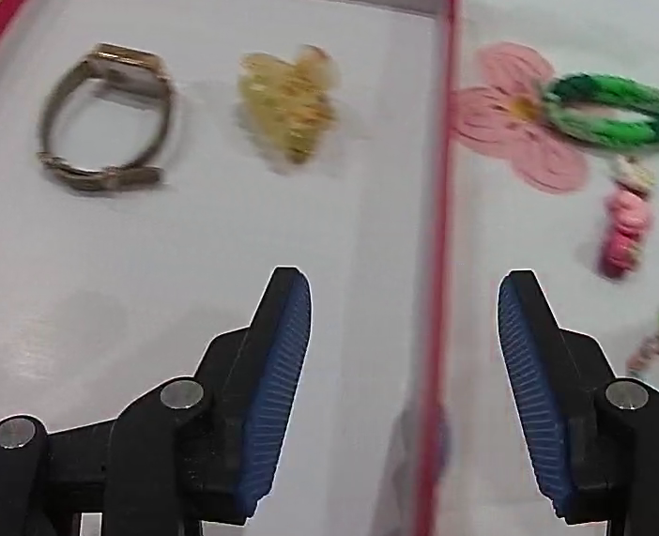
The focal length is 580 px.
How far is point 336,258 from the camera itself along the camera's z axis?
0.688ft

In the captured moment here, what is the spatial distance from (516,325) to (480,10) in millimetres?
212

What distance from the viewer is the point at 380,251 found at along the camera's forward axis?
0.211m

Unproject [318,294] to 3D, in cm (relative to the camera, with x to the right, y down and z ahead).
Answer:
(-0.4, 0.9, 20.4)

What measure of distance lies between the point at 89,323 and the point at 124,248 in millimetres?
31

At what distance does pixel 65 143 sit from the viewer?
0.720ft

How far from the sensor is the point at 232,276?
0.673 feet

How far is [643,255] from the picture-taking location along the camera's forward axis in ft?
0.714

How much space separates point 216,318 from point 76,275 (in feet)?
0.181

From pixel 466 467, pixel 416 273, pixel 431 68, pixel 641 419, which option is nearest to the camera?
pixel 641 419

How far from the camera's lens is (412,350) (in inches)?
7.74

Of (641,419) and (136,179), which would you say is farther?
(136,179)

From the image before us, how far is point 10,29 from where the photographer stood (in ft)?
0.751

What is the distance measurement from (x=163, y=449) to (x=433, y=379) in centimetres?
11.0

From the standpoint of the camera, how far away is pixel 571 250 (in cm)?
21.6

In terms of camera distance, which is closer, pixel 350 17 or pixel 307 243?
pixel 307 243

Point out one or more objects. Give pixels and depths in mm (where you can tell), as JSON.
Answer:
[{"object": "pink clip", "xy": [623, 236], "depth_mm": 214}, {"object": "gold watch", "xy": [107, 118], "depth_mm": 227}, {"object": "green bracelet", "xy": [619, 109]}, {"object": "red-rimmed white box", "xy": [436, 179]}]

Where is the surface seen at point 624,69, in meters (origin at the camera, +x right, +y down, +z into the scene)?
(0.149, -0.096, 0.253)
